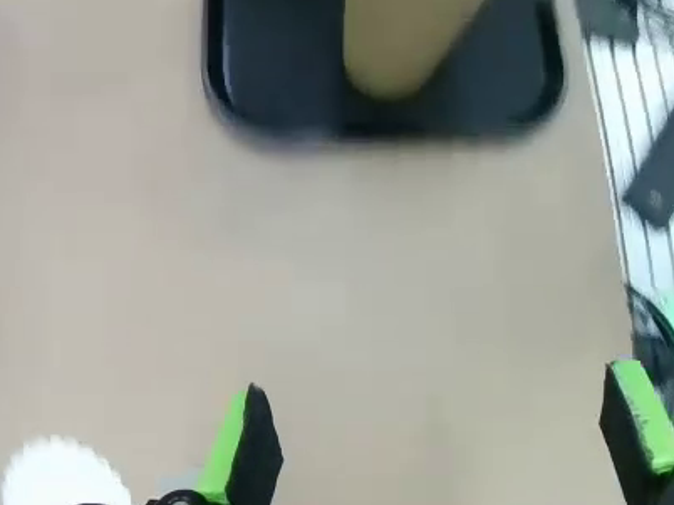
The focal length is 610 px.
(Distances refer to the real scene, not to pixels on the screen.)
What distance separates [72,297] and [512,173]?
313mm

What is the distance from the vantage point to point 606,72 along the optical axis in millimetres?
595

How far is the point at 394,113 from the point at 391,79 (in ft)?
0.112

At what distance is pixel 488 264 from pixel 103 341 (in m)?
0.261

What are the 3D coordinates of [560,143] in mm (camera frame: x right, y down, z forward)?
(164, -79, 420)

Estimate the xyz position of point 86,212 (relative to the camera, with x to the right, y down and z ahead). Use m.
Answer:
(-0.169, -0.025, 0.386)

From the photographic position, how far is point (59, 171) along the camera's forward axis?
38.8 centimetres

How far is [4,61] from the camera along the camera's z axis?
395 millimetres

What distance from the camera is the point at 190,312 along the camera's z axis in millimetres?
382

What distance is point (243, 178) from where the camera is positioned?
1.304 ft

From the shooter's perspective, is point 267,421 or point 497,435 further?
point 497,435

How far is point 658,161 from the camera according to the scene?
1.866 feet

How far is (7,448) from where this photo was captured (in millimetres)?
357

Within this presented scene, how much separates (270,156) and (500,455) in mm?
252

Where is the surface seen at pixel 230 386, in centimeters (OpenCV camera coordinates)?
(-6.8, 8.5, 37.7)

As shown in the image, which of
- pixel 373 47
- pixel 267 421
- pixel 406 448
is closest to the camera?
pixel 267 421

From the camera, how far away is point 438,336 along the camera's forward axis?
1.286 feet

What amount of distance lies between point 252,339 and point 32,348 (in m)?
0.151

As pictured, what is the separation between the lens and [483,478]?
37.7 centimetres

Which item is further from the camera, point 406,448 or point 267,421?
point 406,448

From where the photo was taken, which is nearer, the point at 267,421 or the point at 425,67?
the point at 267,421

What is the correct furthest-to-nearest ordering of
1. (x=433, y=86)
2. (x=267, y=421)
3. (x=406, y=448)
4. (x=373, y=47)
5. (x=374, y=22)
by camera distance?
(x=433, y=86) > (x=406, y=448) > (x=373, y=47) > (x=374, y=22) > (x=267, y=421)

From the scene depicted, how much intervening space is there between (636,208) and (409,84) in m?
0.315
